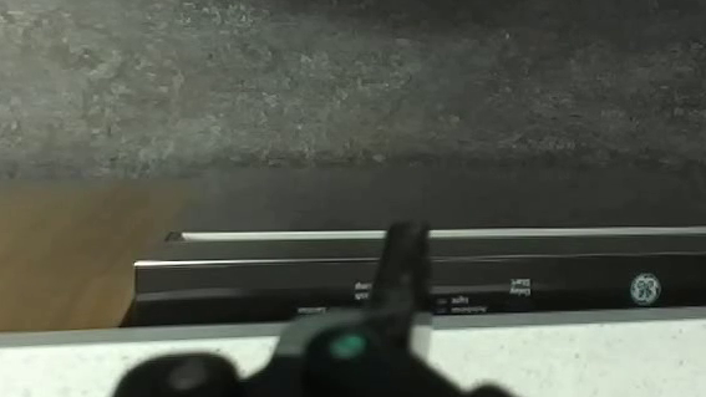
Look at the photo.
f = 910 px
For the log: distance between pixel (417, 117) and pixel (686, 248), in centimeters?
=> about 86 cm
350 cm: is pixel (135, 70) farther than that from the camera? Return a boolean.
=> false
Is pixel (417, 117) nearer the camera than pixel (207, 345), or is it the reverse?
=> pixel (207, 345)
Checking: how far is pixel (565, 71) from my camera right now, in centimeters?
=> about 144 cm
Distance of pixel (420, 123) from the lens, in centimeters?
=> about 145 cm
What is the direct line distance between pixel (565, 71) and pixel (420, 123), in centimeters?
=> about 25 cm
